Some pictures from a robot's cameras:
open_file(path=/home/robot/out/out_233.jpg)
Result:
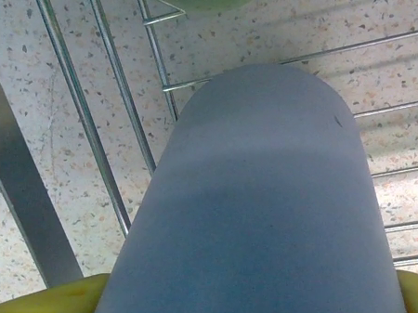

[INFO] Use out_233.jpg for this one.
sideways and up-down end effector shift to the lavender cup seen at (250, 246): right by 0.1 cm, up by 3.0 cm
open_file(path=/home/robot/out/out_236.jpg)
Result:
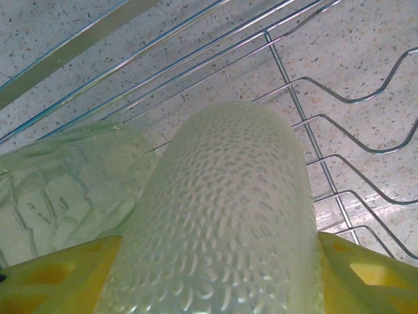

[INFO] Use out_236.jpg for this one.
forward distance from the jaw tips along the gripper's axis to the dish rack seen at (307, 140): 12.9 cm
